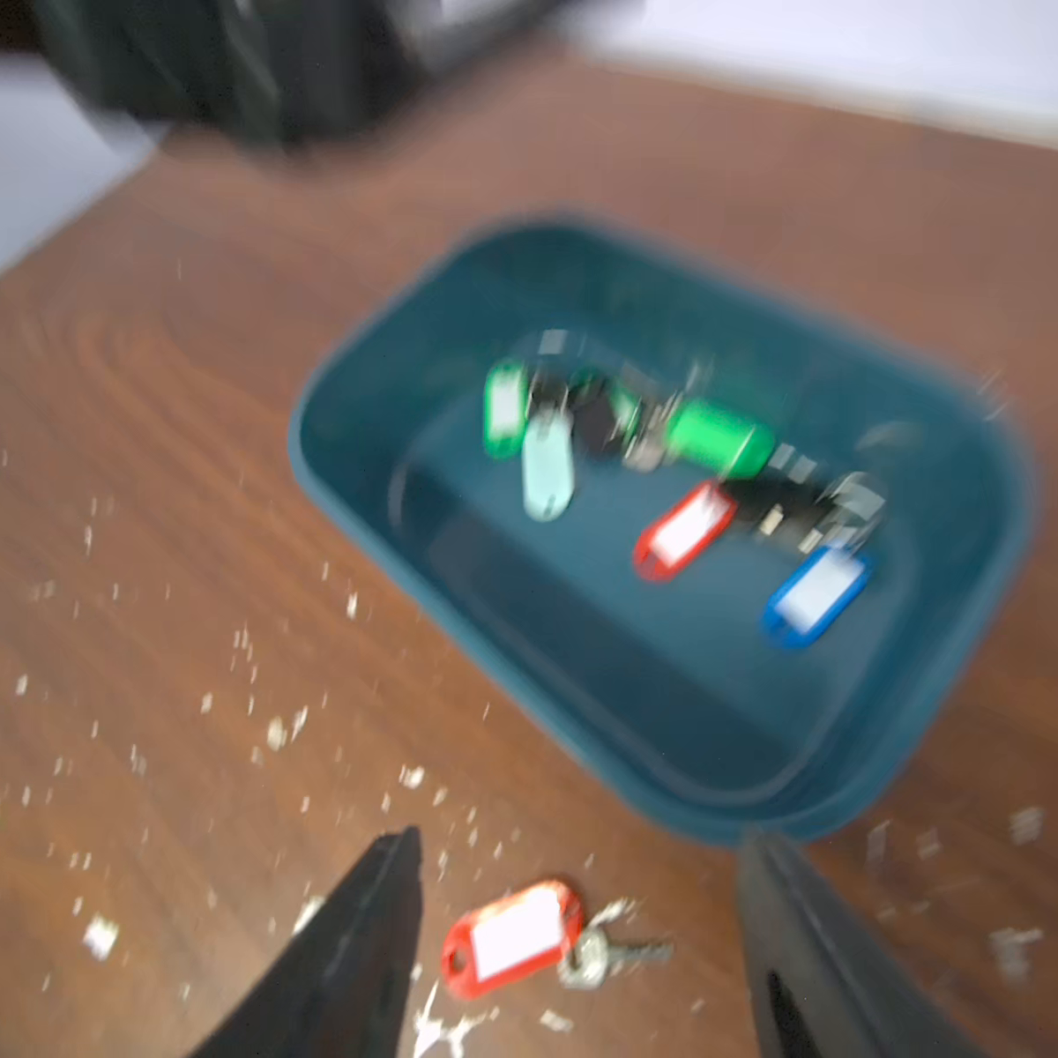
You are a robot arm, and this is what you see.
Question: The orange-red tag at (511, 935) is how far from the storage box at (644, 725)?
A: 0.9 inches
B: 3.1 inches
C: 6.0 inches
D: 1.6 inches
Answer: B

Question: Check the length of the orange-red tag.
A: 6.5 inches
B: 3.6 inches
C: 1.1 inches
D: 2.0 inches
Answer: D

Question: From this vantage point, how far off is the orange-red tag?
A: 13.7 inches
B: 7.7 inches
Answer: B

